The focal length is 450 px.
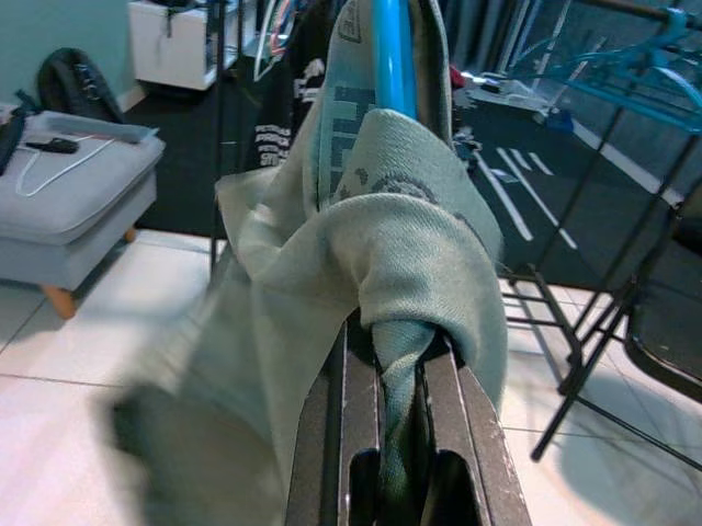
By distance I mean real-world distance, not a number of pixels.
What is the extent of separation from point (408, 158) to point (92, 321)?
112.3cm

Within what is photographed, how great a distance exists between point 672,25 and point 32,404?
1.349 meters

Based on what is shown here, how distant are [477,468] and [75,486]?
0.934 metres

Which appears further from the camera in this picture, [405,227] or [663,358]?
[663,358]

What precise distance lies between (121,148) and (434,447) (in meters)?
1.180

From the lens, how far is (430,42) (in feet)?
0.440

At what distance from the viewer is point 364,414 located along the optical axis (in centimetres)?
6.8

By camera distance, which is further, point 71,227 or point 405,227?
point 71,227

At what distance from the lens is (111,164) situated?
1001mm

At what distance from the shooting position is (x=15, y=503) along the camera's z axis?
72.9 cm

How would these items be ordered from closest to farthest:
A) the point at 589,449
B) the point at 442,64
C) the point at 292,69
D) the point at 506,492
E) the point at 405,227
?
the point at 506,492
the point at 405,227
the point at 442,64
the point at 292,69
the point at 589,449

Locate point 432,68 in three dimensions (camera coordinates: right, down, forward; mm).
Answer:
(23, -57, 132)

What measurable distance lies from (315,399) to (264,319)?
0.058 meters

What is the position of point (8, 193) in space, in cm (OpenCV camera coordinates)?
(-66.2, -12.7, 84.3)

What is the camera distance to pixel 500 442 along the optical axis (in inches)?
2.63

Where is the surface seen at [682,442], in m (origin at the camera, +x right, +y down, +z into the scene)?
(0.824, 0.459, 1.121)

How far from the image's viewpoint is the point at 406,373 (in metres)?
0.076

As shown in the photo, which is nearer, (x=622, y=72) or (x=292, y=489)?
(x=292, y=489)

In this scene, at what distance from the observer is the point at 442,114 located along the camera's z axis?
12.7 cm

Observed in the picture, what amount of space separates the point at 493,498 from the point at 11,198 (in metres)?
1.034

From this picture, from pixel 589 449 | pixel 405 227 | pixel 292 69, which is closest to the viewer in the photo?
pixel 405 227

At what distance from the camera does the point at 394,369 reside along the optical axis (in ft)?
0.248

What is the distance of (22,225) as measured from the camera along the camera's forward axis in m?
0.829
